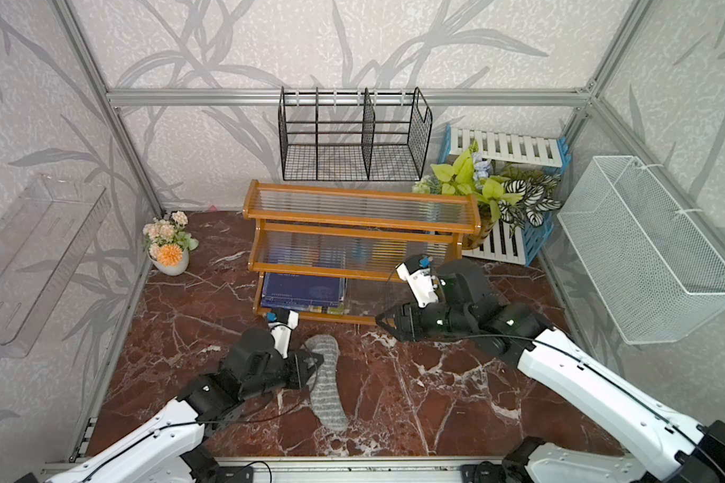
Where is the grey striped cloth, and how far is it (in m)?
(331, 413), 0.730 m
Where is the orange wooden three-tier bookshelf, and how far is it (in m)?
(317, 252), 1.076 m
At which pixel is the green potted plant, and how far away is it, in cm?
(468, 173), 94.3 cm
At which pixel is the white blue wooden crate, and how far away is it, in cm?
(519, 242), 112.6 cm
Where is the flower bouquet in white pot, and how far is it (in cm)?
(168, 242), 99.7 cm
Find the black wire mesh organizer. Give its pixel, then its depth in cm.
(343, 135), 107.2 cm
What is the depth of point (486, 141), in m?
1.012
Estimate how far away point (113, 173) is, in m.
1.036
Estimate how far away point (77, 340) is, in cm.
88.7
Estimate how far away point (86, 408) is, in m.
0.898
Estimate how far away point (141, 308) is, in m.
1.015
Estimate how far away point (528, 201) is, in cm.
90.1
